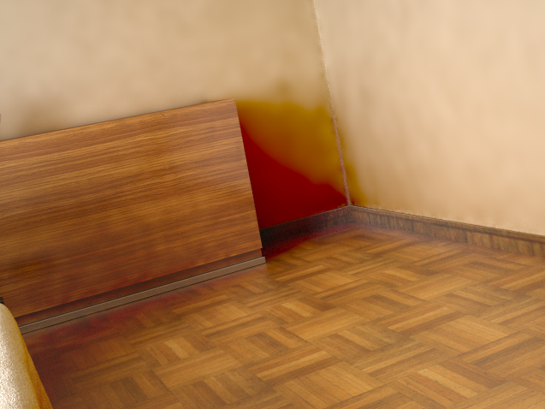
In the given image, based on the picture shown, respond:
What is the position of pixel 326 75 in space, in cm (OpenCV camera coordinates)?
(34, -80, 465)

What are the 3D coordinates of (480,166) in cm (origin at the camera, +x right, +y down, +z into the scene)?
(97, -18, 349)

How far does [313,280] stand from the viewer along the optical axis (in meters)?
3.61

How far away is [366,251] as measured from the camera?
3.96m

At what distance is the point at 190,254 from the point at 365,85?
1.36 metres

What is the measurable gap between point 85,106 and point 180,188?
74cm

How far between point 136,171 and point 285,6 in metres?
1.47

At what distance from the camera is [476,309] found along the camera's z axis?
2.80m

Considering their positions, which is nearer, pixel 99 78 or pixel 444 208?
pixel 444 208

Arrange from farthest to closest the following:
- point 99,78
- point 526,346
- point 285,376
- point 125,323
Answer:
point 99,78 → point 125,323 → point 285,376 → point 526,346

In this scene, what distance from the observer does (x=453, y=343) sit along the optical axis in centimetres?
254

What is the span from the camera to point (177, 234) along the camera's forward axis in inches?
154

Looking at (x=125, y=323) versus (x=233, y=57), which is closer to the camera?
(x=125, y=323)

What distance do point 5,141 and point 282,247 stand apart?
165 cm

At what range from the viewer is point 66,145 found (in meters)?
3.66

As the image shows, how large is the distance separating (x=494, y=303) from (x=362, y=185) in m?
1.83

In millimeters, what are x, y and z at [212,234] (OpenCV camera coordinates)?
(-309, 152, 3985)

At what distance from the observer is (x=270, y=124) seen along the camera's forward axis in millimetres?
4537

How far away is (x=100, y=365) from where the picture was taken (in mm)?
3017

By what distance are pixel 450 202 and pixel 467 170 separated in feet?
0.82

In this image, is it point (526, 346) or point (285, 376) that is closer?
point (526, 346)

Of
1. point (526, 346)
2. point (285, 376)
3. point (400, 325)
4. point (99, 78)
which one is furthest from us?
point (99, 78)

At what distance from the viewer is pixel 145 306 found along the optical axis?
3730 millimetres
